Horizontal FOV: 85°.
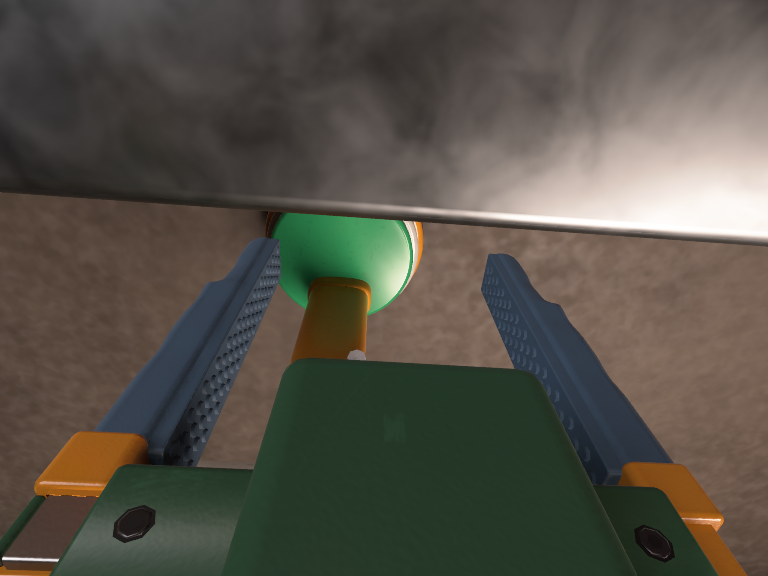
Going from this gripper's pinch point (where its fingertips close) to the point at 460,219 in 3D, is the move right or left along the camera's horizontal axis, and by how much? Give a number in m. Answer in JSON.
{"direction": "right", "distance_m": 0.049}

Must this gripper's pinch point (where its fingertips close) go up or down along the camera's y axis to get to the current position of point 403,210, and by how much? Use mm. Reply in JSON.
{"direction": "up", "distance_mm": 40}

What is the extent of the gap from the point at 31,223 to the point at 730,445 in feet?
8.258

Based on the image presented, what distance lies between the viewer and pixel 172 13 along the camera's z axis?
0.214 m

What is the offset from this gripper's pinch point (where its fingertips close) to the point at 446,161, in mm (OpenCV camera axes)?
(37, -66, 82)

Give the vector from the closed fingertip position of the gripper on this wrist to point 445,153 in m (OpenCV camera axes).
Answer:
(0.036, -0.070, 0.080)

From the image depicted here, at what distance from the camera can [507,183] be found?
0.845 feet

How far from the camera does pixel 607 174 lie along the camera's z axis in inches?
10.05

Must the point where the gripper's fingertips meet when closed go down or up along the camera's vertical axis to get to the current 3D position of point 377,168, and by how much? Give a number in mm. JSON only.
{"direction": "up", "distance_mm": 62}

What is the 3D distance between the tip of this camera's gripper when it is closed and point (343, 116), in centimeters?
11.4

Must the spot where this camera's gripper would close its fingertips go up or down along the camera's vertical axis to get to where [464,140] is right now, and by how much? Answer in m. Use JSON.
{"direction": "up", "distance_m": 0.076}

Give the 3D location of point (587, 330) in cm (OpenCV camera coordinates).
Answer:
(66.5, 13.9, 137.9)

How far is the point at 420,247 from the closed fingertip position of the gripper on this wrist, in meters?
0.958

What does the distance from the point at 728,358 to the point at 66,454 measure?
1.851 meters

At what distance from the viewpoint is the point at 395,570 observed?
3.0cm

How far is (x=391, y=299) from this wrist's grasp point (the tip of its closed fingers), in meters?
0.918

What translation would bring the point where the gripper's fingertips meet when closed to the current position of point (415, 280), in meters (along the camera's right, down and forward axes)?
(0.096, -0.014, 1.117)

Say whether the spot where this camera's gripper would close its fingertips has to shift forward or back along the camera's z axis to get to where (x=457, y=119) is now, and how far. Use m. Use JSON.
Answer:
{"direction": "forward", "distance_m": 0.071}

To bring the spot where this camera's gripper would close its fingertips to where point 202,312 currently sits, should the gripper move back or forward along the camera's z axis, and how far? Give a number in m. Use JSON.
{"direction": "back", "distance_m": 0.056}

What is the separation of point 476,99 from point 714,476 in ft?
7.140
